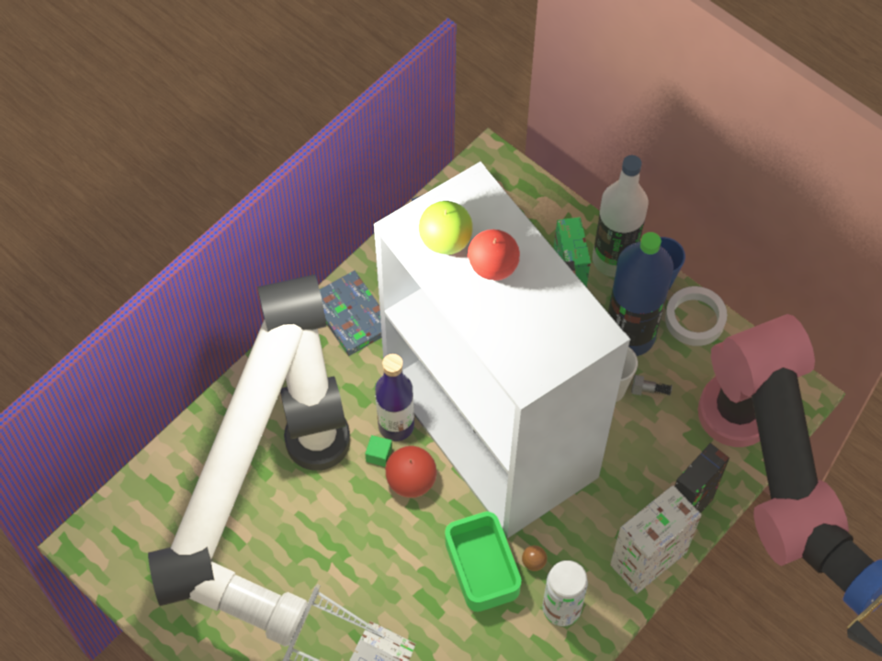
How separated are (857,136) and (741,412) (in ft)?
1.568

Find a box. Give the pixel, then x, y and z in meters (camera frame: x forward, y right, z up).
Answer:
(654, 539), at (2.454, 0.317, -0.311)

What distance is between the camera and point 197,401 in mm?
2744

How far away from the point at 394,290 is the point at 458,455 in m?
0.338

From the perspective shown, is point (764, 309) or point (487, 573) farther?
point (764, 309)

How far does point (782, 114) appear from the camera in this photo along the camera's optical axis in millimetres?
2573

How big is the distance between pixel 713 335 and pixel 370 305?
58.0 centimetres

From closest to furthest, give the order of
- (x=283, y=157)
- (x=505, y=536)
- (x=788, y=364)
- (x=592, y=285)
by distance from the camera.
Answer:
(x=788, y=364)
(x=505, y=536)
(x=592, y=285)
(x=283, y=157)

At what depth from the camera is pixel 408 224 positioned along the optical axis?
2.327 metres

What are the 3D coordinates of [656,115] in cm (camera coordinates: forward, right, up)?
(283.0, 36.9, 36.9)

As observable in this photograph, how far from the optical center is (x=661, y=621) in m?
3.430

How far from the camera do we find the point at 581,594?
8.068 ft

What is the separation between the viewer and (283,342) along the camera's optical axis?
96.75 inches

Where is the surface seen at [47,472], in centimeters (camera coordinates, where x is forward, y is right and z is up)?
(269.8, -64.3, -23.2)

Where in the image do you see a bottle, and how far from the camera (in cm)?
(640, 291), 258.2 cm

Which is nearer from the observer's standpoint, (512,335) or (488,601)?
(512,335)

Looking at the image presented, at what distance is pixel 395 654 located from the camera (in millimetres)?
2389

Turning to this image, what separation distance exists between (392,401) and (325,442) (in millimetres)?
145

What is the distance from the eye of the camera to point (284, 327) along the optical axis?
245.7 centimetres
